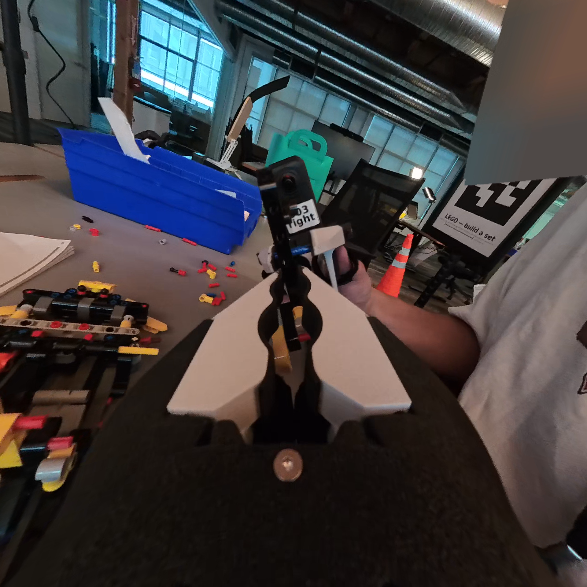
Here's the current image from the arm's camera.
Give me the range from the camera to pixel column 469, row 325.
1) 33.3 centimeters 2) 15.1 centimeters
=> 1
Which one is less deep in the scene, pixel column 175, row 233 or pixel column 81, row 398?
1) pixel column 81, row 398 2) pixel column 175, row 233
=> 1
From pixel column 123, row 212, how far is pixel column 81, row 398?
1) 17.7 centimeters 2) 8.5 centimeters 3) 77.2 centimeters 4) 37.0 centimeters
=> 4
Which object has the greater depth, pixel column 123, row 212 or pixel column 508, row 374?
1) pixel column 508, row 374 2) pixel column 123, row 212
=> 2
